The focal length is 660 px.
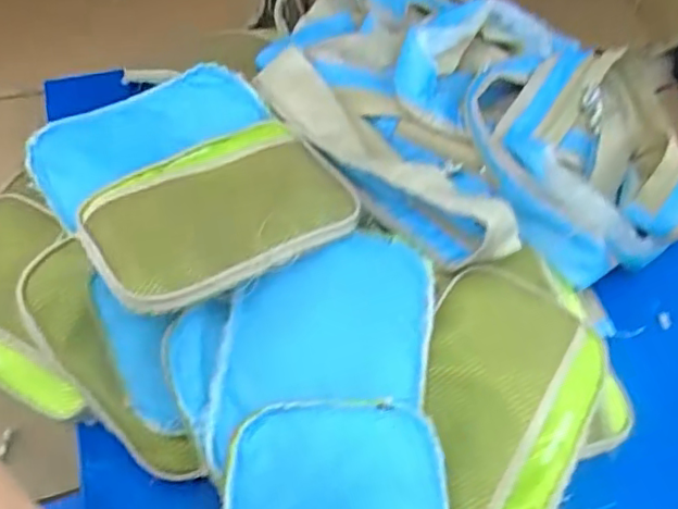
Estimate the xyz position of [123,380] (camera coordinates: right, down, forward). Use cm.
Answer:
(-14.6, 8.5, 45.0)

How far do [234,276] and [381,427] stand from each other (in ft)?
0.464

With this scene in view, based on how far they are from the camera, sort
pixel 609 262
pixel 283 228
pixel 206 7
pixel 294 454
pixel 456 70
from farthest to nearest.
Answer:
1. pixel 206 7
2. pixel 456 70
3. pixel 609 262
4. pixel 283 228
5. pixel 294 454

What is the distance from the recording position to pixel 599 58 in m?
0.582

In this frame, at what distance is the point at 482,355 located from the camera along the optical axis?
47.4 centimetres

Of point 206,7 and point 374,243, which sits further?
point 206,7

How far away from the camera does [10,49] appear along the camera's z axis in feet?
3.331

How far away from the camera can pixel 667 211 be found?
0.544 meters

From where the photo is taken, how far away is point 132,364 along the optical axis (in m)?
0.449

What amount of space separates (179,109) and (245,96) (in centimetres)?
5.7

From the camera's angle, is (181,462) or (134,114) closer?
(181,462)

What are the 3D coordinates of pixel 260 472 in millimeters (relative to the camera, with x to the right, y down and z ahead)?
(-50, 139, 426)

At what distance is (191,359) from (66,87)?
1.388 feet

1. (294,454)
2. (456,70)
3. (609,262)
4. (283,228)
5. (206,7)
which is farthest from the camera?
(206,7)

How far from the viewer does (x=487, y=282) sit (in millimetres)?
501

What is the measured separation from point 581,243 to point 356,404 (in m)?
0.226

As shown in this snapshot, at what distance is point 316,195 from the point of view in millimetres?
503

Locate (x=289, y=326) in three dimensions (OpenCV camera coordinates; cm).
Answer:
(-3.5, 5.2, 47.3)

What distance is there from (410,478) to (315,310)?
130 mm

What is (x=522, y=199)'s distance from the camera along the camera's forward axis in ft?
1.684

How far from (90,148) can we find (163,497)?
27.9 centimetres

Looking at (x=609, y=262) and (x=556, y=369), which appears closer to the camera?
(x=556, y=369)

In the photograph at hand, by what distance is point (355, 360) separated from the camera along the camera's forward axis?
46.3 cm
